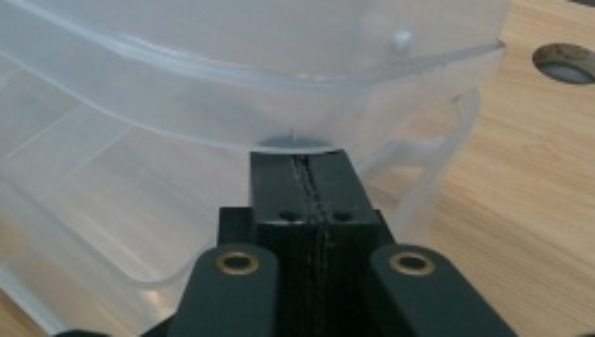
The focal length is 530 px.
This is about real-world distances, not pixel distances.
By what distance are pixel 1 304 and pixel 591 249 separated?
1.033 feet

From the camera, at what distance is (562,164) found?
331mm

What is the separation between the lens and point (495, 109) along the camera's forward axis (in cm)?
36.5

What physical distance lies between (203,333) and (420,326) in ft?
0.080

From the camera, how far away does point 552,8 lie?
17.51 inches

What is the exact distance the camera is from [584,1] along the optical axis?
1.498 metres

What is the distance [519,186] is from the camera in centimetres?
32.0

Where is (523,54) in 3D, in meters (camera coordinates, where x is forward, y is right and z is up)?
(0.406, 0.169, 0.087)

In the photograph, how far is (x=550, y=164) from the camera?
0.331m

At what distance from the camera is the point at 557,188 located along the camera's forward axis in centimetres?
31.9

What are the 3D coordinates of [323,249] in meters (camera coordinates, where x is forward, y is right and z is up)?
(0.081, 0.004, -0.012)

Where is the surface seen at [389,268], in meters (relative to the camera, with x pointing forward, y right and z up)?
(0.072, 0.012, -0.013)

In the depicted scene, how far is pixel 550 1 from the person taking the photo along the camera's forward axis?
45.2 centimetres

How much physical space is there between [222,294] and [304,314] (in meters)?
0.021

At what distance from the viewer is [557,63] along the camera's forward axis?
0.398 metres

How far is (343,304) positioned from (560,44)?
1.307 ft
